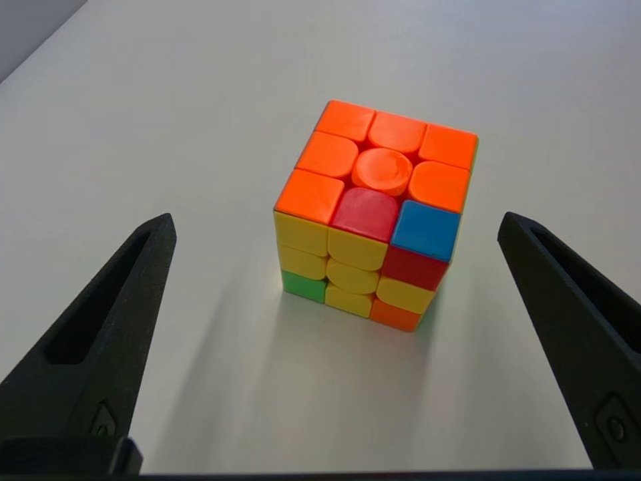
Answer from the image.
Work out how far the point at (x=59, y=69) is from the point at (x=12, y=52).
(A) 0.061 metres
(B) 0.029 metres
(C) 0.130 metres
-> B
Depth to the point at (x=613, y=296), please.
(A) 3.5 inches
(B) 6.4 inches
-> A
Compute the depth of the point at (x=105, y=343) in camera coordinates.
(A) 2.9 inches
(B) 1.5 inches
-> A
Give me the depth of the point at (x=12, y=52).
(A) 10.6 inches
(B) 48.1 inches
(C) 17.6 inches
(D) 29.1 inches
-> A
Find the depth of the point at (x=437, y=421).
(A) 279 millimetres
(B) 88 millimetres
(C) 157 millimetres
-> C
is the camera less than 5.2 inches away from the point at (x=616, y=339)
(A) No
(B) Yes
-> B
